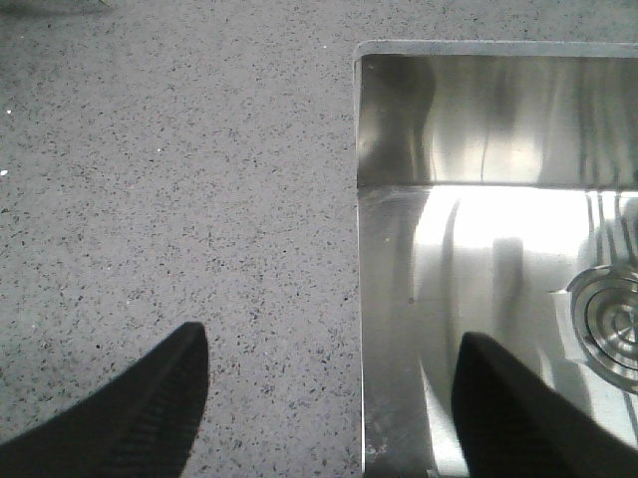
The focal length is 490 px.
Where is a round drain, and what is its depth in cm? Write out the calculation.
Pixel: (605, 291)
Edge pixels: (604, 268), (604, 376)
Size in the image = 376 − 268 = 108 px
Actual size ≈ 11.6 cm
Distance from the camera = focal length × actual size ÷ size in the image = 490 × 11.6 ÷ 108 = 52.6 cm
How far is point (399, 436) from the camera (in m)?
0.447
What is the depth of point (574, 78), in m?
0.422
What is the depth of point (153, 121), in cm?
35.8
